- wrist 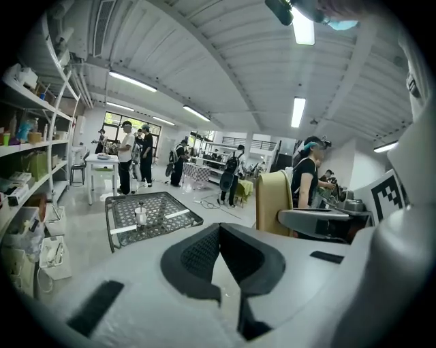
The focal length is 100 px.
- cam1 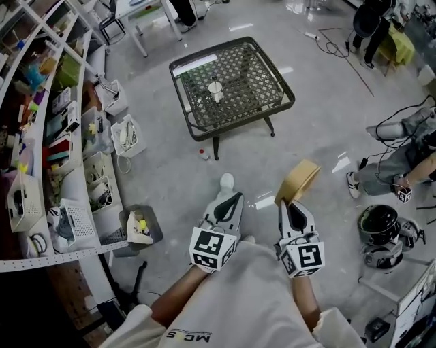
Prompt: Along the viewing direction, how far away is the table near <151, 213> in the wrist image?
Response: Somewhere near 0.70 m.

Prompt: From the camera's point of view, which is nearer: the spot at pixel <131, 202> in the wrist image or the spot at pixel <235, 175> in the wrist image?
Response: Closer: the spot at pixel <131, 202> in the wrist image

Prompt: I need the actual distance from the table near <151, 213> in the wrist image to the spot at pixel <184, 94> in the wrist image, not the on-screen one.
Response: Best guess: 3.52 m.

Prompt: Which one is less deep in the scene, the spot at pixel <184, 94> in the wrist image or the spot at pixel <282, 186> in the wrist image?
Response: Pretty sure it's the spot at pixel <282, 186> in the wrist image.

